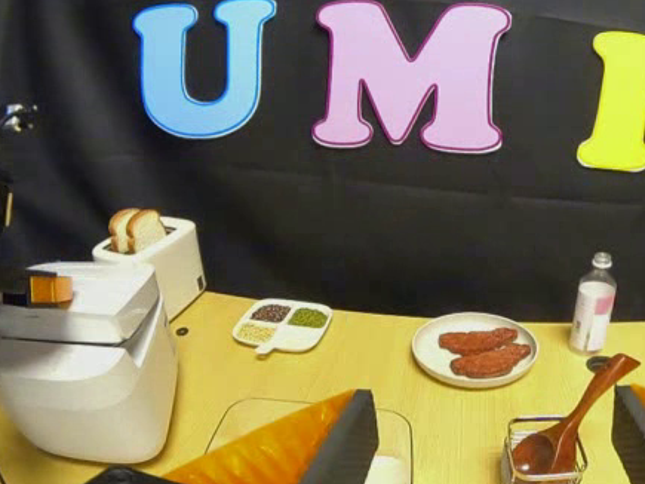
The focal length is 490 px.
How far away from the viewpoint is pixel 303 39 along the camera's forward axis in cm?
80.8

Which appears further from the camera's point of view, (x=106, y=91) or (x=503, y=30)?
(x=106, y=91)

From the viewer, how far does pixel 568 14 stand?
68.9 cm

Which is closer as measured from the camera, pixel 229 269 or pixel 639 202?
pixel 639 202

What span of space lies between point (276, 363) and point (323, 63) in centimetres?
58.5

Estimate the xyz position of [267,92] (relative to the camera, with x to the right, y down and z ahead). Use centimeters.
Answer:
(-11.6, -30.6, 85.7)

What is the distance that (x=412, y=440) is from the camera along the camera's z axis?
0.545 m

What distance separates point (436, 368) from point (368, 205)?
375 mm

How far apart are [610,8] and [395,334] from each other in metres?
0.790

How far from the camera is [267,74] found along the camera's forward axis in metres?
0.844

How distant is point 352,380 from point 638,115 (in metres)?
0.740

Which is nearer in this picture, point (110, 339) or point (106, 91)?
point (110, 339)

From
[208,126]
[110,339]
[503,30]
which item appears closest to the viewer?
[110,339]

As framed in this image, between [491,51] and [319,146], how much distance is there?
1.223ft

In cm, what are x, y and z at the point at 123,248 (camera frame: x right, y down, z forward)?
(-35.4, 2.4, 78.3)

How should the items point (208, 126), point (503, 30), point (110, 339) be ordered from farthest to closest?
point (208, 126), point (503, 30), point (110, 339)

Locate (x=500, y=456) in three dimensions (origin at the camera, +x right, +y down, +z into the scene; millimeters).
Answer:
(184, 297, 489)

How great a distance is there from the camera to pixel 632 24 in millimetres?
664

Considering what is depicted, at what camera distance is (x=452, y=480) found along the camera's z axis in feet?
1.531

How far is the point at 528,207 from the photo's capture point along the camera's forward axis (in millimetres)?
826

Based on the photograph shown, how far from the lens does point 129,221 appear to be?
0.780 m

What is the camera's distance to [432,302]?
943mm

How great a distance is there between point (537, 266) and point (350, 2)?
67.7cm
